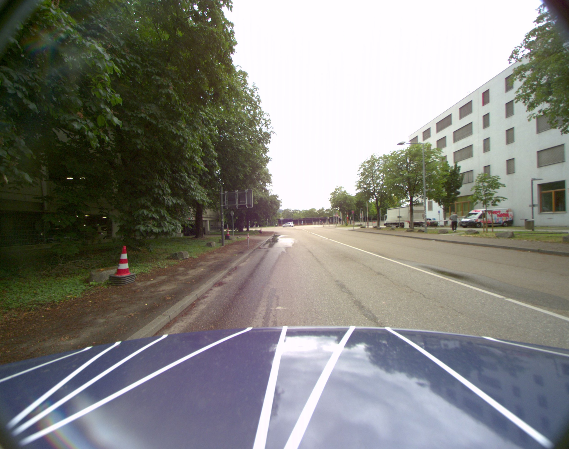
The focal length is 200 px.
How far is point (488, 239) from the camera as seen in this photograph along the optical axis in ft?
40.4

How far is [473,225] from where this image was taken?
25791 millimetres

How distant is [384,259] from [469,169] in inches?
1396

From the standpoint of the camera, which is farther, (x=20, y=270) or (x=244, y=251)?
(x=244, y=251)

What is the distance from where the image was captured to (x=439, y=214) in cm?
3465

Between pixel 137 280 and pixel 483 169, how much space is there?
4210 centimetres

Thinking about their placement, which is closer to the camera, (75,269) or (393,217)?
(75,269)

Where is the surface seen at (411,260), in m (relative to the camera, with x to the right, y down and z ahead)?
(5.14, 1.37, 8.14)

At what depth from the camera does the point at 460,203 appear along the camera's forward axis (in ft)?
112

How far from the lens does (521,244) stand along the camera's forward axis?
9.98 metres

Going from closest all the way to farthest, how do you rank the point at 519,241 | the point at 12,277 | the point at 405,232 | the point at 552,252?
the point at 12,277, the point at 552,252, the point at 519,241, the point at 405,232

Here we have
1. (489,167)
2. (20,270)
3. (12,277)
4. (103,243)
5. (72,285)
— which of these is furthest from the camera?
(489,167)

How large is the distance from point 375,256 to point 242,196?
367 inches

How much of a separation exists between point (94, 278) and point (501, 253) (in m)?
14.8

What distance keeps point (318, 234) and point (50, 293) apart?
23.6 meters

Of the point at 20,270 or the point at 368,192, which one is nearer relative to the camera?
the point at 20,270

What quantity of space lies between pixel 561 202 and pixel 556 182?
13.2 feet

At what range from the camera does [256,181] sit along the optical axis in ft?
62.5

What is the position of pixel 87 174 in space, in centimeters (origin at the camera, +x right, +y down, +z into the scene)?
(-594, -157, 598)

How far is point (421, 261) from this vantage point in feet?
25.6

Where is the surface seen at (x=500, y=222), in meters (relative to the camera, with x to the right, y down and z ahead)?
(27.57, -0.59, 25.65)

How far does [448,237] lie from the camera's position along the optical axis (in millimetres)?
14771

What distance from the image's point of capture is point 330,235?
2320 cm
